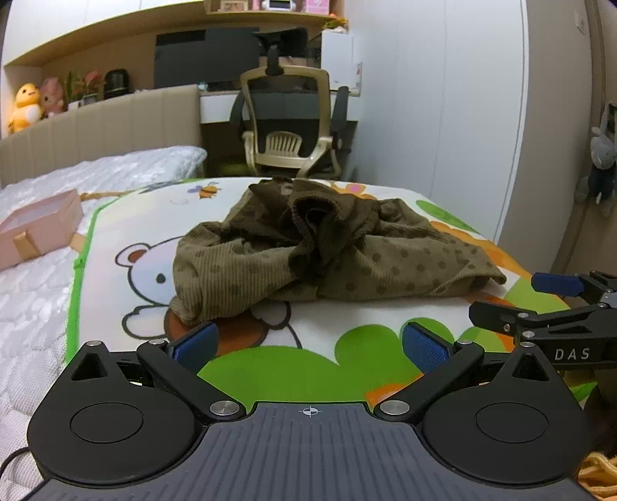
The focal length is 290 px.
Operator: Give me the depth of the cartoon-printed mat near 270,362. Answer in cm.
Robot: 22.0
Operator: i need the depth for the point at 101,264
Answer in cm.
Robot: 31.5
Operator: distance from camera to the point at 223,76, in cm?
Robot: 150.8
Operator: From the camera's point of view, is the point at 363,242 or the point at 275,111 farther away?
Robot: point at 275,111
